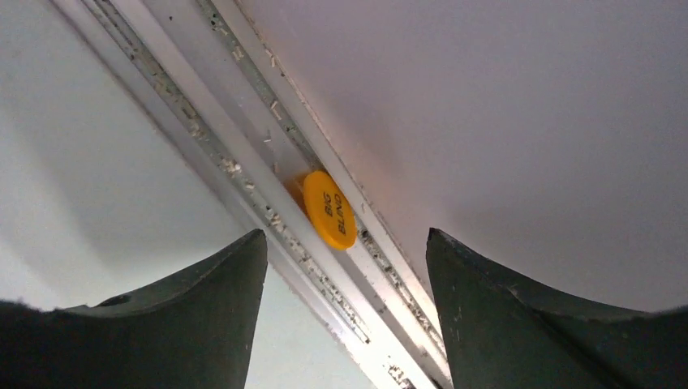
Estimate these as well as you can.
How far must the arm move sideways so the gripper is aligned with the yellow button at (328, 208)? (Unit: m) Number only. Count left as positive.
+0.010
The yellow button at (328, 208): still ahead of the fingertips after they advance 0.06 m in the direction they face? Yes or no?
no
